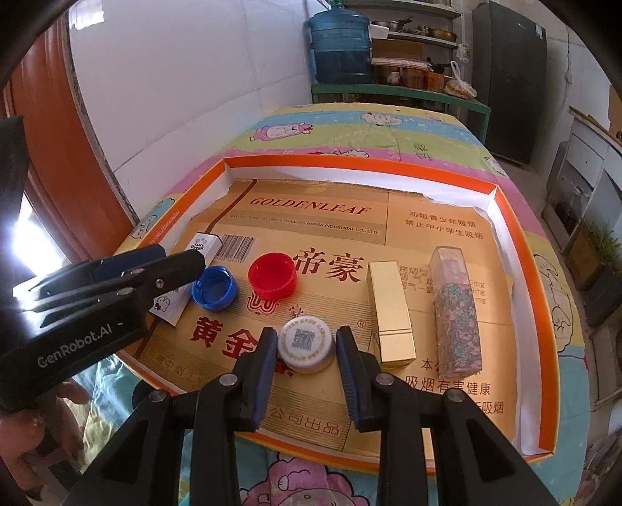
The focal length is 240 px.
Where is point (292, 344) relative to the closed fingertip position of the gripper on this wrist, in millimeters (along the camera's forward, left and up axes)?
(-15, 9, 1)

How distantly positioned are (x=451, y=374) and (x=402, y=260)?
0.08 meters

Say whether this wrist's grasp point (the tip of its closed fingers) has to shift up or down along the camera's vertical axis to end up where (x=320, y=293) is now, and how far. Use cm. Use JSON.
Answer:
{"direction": "up", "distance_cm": 2.3}

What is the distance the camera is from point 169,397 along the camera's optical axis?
63mm

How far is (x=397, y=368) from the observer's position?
11.4cm

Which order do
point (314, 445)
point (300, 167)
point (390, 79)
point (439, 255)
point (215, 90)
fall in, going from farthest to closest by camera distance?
point (390, 79)
point (215, 90)
point (300, 167)
point (439, 255)
point (314, 445)

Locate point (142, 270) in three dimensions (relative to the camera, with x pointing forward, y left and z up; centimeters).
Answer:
(9.2, 7.8, 0.1)

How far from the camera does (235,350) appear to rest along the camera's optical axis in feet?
0.43

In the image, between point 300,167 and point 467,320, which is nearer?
point 467,320

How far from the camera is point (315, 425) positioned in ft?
0.33

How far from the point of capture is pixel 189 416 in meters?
0.06

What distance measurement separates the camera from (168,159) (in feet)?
0.93

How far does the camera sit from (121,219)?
0.750 ft

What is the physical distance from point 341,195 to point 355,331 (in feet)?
0.43

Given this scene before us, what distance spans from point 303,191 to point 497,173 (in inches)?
11.27

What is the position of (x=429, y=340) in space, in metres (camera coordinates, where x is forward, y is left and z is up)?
(0.120, -0.069, -0.039)

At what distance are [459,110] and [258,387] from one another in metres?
2.27

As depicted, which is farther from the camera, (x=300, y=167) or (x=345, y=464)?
(x=300, y=167)

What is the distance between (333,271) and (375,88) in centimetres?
99.6

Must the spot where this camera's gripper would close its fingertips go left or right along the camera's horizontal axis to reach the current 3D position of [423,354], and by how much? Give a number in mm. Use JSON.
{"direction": "right", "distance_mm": 63}

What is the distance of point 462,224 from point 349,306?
132 mm

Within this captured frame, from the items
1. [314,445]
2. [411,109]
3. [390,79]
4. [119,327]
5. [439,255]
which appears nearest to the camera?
[119,327]

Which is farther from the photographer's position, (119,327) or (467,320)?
(467,320)

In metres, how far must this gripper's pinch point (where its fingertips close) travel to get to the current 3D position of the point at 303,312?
0.02

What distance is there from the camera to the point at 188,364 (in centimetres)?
12.7

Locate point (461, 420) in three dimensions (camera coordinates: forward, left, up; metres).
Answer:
(0.051, -0.047, -0.045)

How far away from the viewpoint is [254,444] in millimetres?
97
